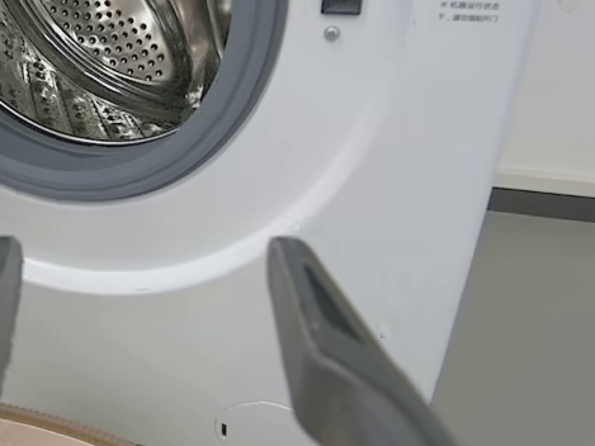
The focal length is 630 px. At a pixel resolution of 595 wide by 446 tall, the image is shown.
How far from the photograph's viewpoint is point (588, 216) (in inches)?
43.58

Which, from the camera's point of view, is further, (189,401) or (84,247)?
(189,401)

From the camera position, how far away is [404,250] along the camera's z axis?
449 millimetres

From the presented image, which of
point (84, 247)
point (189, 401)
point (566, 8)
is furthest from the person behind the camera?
point (566, 8)

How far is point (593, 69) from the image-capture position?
38.51 inches

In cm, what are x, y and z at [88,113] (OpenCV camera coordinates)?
(-26.3, -14.1, 76.4)

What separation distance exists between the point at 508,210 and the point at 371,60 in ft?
2.553

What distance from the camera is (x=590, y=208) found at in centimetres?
109.9

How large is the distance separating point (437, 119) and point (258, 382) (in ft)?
0.893

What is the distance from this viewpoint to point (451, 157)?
1.337 feet

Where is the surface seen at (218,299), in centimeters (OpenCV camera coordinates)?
(-6.3, 6.1, 50.0)

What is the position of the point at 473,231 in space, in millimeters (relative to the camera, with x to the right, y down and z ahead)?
(106, 5, 435)

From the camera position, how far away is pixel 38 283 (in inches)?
20.44

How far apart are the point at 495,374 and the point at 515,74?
0.536 m

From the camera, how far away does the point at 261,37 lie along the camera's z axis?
15.58 inches

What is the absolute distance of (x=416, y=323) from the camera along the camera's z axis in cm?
48.4

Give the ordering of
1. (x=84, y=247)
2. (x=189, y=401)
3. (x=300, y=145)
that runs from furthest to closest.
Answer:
(x=189, y=401), (x=84, y=247), (x=300, y=145)

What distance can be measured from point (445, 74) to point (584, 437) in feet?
1.778

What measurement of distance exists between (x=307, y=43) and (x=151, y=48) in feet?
1.548

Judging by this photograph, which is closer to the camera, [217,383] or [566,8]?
[217,383]

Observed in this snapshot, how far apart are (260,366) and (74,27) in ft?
1.765

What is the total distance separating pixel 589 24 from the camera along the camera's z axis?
946 mm

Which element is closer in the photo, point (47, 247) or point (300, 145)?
point (300, 145)
